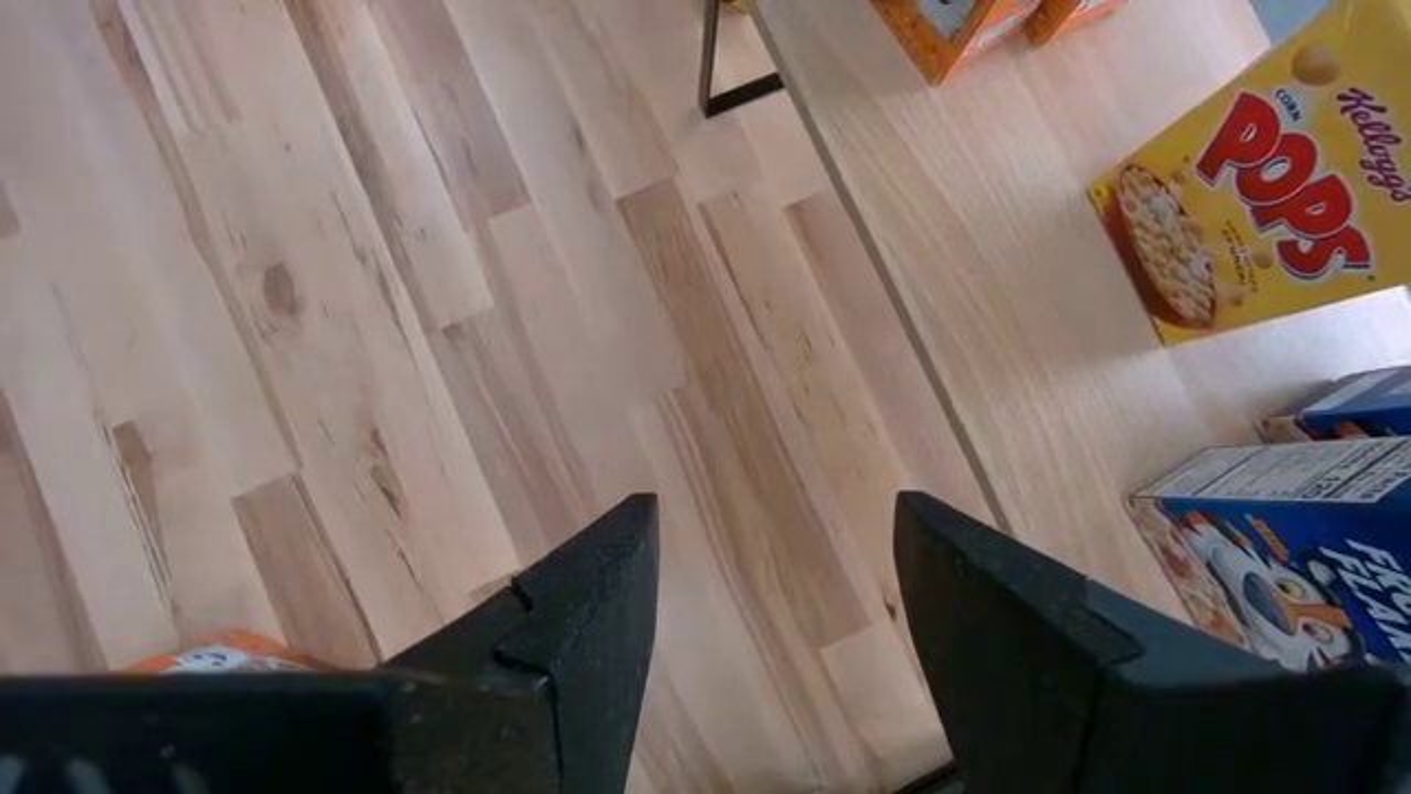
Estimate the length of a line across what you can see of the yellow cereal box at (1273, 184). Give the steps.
True size ≈ 7.3 cm
Endpoints: (1244, 74), (1307, 308)
Size in pixels = √((1307 - 1244)² + (308 - 74)²) = 242 px
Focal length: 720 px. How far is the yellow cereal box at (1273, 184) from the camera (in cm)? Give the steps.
Distance from the camera = focal length · true size / size in pixels = 720 · 7.3 / 242 = 21.7 cm
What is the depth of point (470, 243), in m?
0.42
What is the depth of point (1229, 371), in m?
0.28
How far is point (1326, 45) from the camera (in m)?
0.19
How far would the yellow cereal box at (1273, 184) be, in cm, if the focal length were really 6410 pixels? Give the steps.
Distance from the camera = focal length · true size / size in pixels = 6410 · 7.3 / 242 = 193.4 cm
